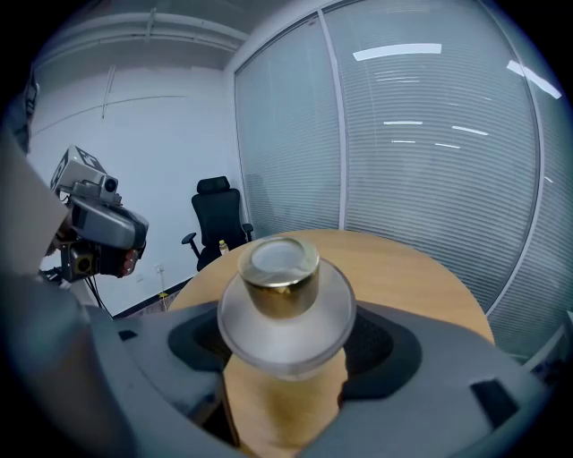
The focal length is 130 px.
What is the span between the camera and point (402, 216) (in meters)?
0.569

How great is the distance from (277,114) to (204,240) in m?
1.374

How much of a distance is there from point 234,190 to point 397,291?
1.531 metres

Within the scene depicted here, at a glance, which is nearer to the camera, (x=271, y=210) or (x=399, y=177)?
(x=399, y=177)

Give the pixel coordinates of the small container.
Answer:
(285,296)

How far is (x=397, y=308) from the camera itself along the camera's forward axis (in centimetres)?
26.8

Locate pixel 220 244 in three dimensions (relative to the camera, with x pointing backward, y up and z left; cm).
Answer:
(-106.9, -10.6, 57.7)

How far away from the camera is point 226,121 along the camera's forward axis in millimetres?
1172

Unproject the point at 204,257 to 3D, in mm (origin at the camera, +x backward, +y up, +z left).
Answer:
(-1124, -232, 781)

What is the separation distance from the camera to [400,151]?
47.2cm

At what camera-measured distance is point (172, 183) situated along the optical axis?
1057 millimetres

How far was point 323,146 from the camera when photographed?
71.1 centimetres

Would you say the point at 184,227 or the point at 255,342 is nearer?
the point at 255,342

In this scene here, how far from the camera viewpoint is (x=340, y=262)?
0.485 metres

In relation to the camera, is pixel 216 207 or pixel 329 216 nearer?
pixel 329 216

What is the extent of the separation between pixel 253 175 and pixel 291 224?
600 millimetres

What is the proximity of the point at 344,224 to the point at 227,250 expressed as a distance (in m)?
0.941

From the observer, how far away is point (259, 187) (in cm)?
121.8
